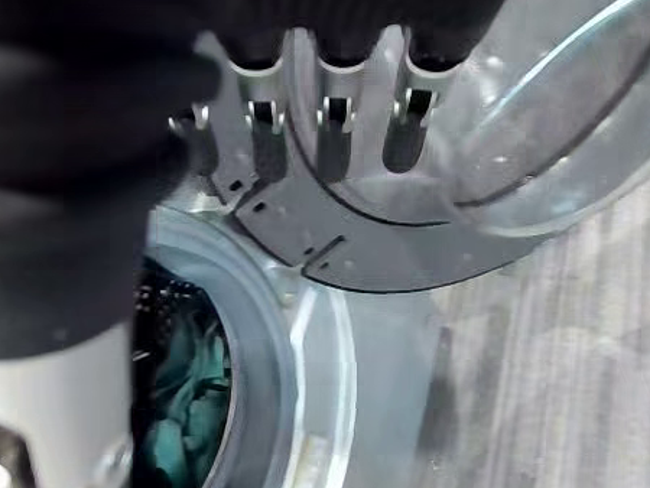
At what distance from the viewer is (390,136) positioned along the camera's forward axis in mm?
183

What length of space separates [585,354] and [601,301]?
0.075 meters

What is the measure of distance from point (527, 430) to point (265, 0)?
0.584 metres

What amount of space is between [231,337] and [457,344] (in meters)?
0.358

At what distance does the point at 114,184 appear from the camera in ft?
0.214

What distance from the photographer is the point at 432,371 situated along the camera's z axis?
0.643 m

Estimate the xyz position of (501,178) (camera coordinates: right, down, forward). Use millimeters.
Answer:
(110, -40, 283)

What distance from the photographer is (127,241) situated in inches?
2.84

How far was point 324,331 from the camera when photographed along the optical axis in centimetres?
47.4

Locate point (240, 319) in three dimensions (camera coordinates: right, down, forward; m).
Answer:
(-0.082, 0.074, 0.437)

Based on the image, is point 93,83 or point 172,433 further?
point 172,433

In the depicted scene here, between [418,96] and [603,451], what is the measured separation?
51.2cm

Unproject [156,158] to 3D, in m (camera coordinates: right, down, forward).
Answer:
(-0.025, -0.013, 0.070)

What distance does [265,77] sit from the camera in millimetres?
139

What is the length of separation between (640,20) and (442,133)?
11.1 cm

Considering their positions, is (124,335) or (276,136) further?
(276,136)

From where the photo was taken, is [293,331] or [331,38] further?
[293,331]

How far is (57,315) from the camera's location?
0.228 feet

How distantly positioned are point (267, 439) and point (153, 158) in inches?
16.04

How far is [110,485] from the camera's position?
0.096 m

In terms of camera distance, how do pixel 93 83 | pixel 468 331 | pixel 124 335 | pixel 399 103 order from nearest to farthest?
pixel 93 83 < pixel 124 335 < pixel 399 103 < pixel 468 331

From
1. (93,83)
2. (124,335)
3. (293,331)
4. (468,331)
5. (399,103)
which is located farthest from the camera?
(468,331)

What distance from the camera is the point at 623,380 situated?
0.504 meters
